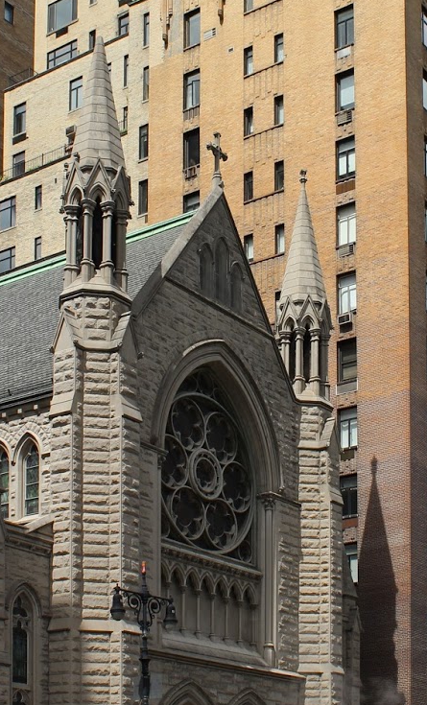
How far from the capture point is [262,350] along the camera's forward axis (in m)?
51.8

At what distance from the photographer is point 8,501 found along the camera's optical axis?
46820mm

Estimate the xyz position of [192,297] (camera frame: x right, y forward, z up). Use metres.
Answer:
(-0.60, 48.56, 1.54)

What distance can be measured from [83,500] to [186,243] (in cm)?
889

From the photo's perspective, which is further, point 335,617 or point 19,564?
point 335,617

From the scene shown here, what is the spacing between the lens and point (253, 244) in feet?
210

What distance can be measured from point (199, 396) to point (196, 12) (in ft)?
81.1

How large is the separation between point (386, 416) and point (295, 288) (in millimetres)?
6405

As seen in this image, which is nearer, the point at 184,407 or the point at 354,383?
the point at 184,407

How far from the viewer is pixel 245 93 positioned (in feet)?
215

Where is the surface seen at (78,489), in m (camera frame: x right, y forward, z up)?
(-3.37, 43.33, -3.40)

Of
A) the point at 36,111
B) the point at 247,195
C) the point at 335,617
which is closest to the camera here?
the point at 335,617

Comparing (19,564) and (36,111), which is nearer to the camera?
(19,564)

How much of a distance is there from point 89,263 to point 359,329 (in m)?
16.7

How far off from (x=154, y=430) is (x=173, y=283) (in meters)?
4.37

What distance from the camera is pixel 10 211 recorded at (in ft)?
249

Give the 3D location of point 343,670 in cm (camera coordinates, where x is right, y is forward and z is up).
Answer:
(399, 5331, -966)

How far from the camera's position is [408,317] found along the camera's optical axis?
58.0 metres

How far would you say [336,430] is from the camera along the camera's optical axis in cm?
5409

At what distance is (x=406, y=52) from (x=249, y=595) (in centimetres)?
2067

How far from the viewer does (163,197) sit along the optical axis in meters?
68.2

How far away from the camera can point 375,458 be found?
5761 centimetres

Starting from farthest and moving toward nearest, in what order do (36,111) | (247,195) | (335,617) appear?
(36,111) → (247,195) → (335,617)
